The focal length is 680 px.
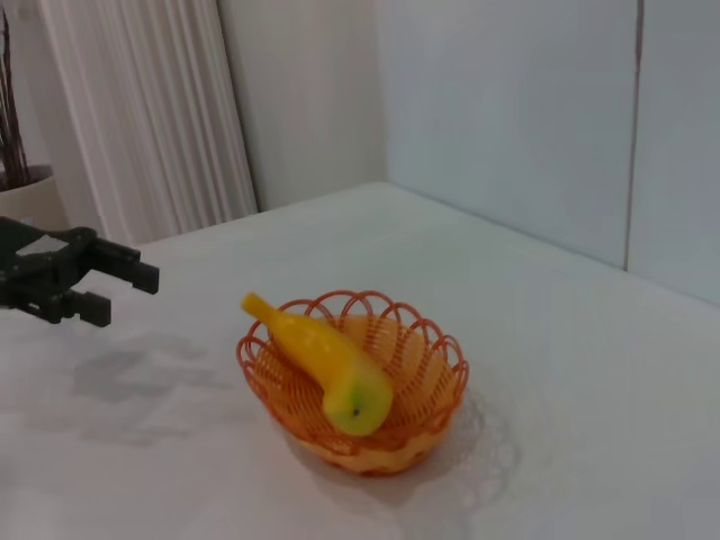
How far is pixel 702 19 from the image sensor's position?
1.540ft

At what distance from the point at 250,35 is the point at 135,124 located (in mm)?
395

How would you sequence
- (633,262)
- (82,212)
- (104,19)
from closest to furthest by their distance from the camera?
(633,262)
(104,19)
(82,212)

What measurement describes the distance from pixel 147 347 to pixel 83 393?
6.8 centimetres

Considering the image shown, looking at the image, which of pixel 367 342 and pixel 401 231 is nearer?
pixel 367 342

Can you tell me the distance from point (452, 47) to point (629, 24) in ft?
0.755

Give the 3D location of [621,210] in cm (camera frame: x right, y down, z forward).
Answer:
(21.6, -5.1, 58.1)

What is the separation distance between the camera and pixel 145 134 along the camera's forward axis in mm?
1718

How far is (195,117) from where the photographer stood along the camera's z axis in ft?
5.746

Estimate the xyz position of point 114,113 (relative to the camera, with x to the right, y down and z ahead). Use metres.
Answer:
(-0.609, -0.382, 1.655)

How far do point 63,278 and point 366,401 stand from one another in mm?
233

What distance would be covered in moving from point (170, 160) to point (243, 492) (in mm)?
1515

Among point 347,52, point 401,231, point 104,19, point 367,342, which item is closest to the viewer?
point 367,342

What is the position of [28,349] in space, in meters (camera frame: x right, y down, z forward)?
(-0.290, 0.067, 0.590)

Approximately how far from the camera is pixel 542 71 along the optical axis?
61.5 cm

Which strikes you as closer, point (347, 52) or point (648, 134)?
point (648, 134)

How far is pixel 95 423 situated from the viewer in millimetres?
474

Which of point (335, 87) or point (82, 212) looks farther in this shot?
point (82, 212)

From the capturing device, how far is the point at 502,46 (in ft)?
2.138

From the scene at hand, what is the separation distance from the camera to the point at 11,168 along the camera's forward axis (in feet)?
6.811

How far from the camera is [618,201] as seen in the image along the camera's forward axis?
0.581m

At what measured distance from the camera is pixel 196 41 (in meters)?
1.675
